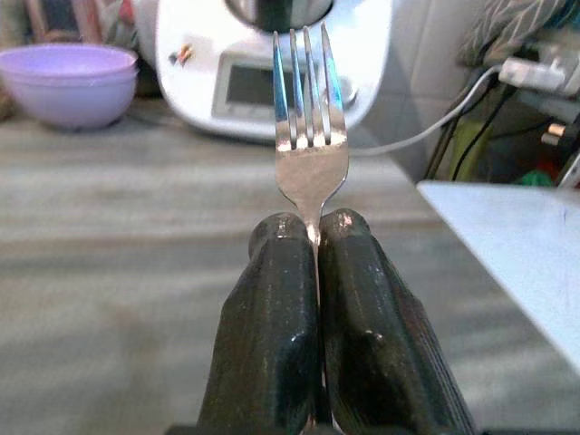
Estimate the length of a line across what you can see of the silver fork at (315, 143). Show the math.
Physical size ≈ 2.3 cm
Opposite edges: (277, 145), (346, 143)
Apparent size = sqrt((346 - 277)^2 + (145 - 143)^2) = 69 px
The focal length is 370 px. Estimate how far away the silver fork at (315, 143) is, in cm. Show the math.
Distance from the camera = focal length * physical size / apparent size = 370 * 2.3 / 69 = 12.3 cm
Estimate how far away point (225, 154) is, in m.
0.427
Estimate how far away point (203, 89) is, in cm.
44.9
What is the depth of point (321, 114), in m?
0.127
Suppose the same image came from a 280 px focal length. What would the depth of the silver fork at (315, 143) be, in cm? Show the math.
Distance from the camera = focal length * physical size / apparent size = 280 * 2.3 / 69 = 9.3 cm
